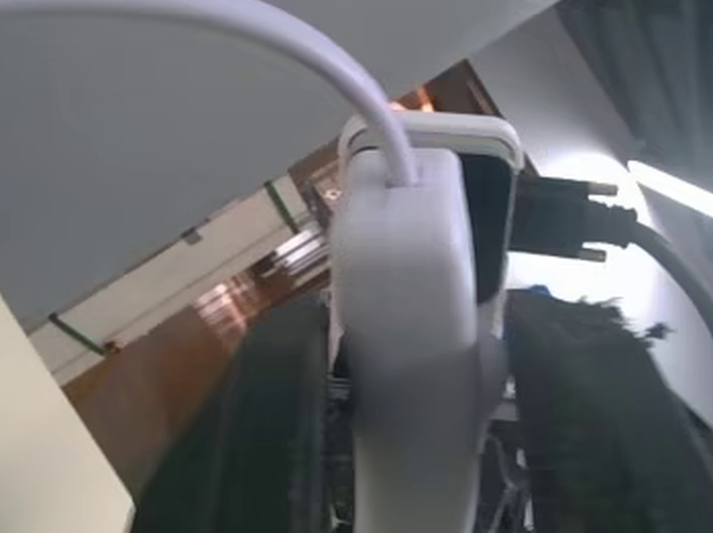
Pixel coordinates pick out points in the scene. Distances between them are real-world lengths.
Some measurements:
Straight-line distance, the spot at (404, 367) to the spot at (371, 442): 1 centimeter.
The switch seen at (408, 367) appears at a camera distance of 9 centimeters.
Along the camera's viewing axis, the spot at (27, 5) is 7 centimeters out.
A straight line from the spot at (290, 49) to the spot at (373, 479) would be 5 centimeters long.
